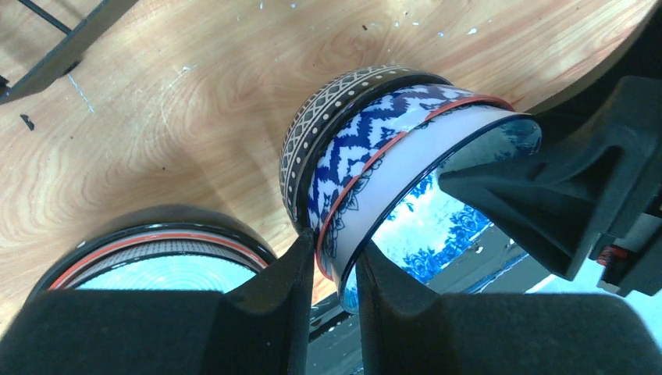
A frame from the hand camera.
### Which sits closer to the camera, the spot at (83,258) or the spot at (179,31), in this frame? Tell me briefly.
Looks like the spot at (83,258).

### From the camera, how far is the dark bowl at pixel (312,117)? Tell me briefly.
Looks like 15.3 centimeters.

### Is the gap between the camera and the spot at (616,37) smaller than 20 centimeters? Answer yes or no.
No

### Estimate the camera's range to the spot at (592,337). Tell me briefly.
Somewhere near 3.2 centimeters.

